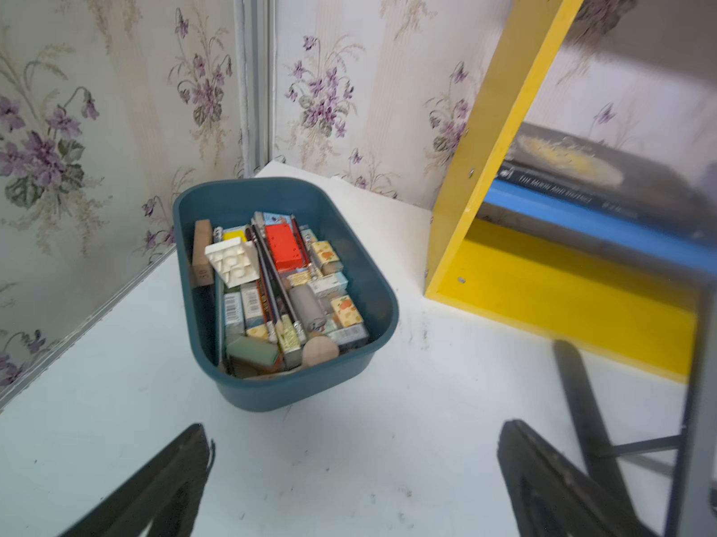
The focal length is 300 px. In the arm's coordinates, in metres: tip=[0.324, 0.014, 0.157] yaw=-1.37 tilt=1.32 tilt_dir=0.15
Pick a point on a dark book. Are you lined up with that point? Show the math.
Dark book: pixel (628, 187)
Spot straight below the gripper: (309, 533)
Error right in the picture ≈ 0.264 m
Error up in the picture ≈ 0.228 m
Picture right, in the arm's axes = (cos(yaw), sin(yaw)) = (cos(-1.37), sin(-1.37)) = (0.199, -0.980)
Picture up, in the arm's axes = (-sin(yaw), cos(yaw)) = (0.980, 0.199)
Move = error right · picture right + error up · picture up = 0.264 · (0.199, -0.980) + 0.228 · (0.980, 0.199) = (0.276, -0.213) m
Goal = tip + move = (0.324, 0.014) + (0.276, -0.213) = (0.600, -0.199) m
Length of the move = √(0.276² + (-0.213)²) = 0.349 m
Lined up (within 0.02 m)? 0.349 ≥ 0.02, so no
